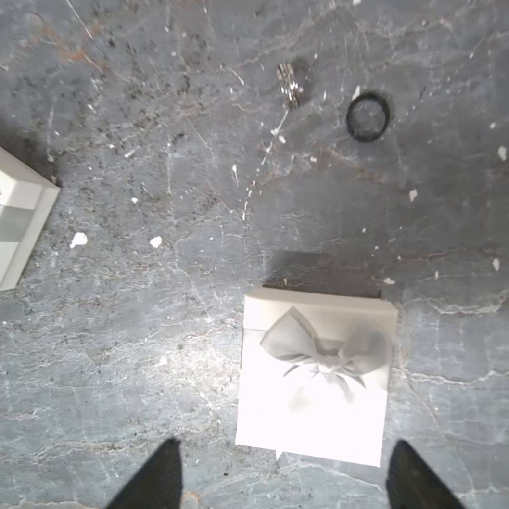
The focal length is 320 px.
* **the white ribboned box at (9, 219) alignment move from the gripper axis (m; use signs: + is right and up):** -0.16, 0.03
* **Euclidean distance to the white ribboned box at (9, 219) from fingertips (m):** 0.20
